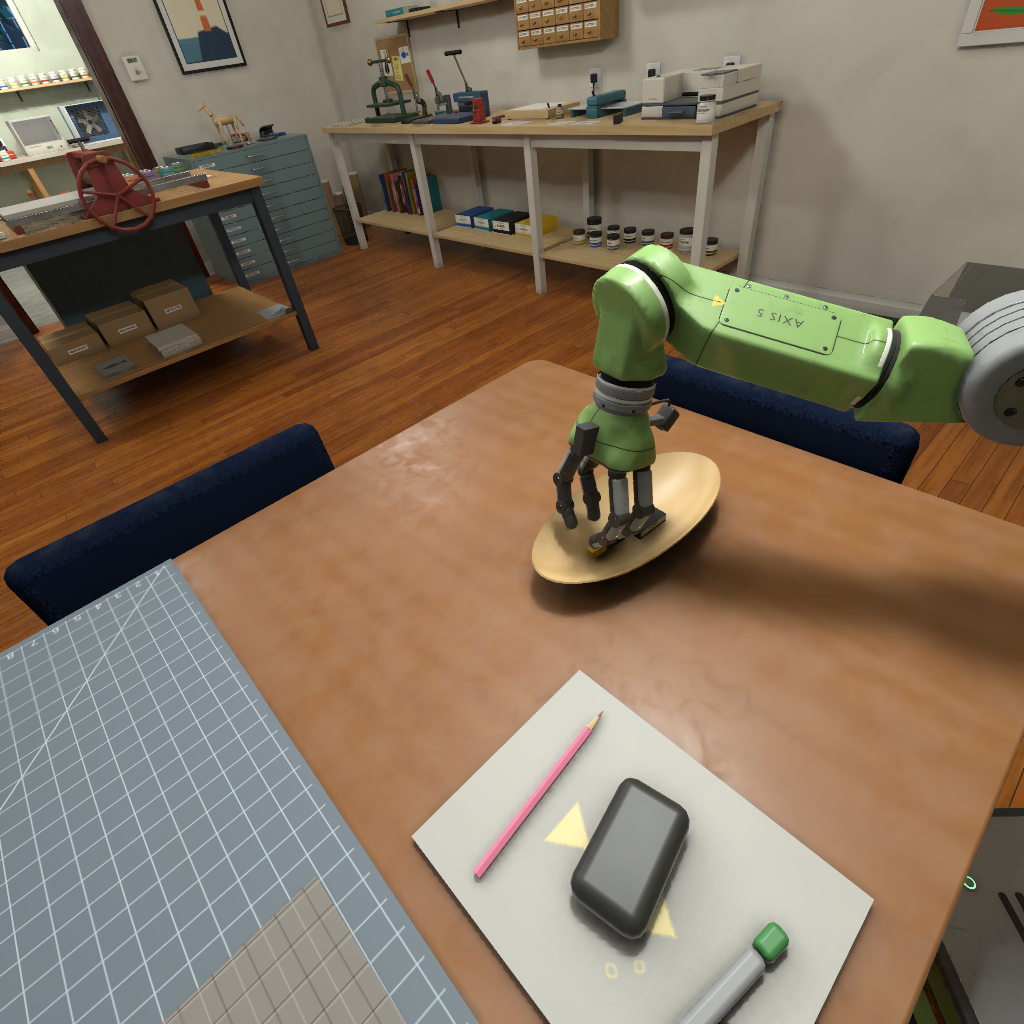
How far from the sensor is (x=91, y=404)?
9.813 feet

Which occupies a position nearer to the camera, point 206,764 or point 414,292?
point 206,764

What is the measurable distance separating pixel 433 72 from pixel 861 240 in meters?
3.125

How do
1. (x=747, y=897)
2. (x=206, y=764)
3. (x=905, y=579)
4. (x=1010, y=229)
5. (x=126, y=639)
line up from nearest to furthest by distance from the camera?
1. (x=747, y=897)
2. (x=206, y=764)
3. (x=905, y=579)
4. (x=126, y=639)
5. (x=1010, y=229)

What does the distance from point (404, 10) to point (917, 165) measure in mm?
3266

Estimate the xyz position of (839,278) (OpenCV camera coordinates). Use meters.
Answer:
(1.601, -1.142, 2.659)

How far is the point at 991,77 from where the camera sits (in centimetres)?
196.7

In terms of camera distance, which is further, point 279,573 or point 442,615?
point 279,573

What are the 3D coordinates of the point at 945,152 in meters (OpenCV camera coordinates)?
(1.719, -1.425, 2.156)

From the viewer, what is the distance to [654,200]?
3136 mm

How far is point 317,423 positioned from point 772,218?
246.8cm

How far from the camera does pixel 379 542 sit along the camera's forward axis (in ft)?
2.469

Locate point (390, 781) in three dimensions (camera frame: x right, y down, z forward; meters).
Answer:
(-0.113, 0.250, 0.505)

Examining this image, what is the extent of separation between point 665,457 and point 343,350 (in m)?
2.797

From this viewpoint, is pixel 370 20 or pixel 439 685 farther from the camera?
pixel 370 20

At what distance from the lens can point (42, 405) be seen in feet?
10.033

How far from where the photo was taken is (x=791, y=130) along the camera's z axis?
2485mm

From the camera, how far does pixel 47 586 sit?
73.5 centimetres

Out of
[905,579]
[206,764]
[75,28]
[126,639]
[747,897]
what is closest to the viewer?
[747,897]

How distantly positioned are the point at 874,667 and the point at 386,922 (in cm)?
49.4

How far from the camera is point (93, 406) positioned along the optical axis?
2968 millimetres

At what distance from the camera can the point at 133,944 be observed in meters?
0.430

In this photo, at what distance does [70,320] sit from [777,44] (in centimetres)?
380.7
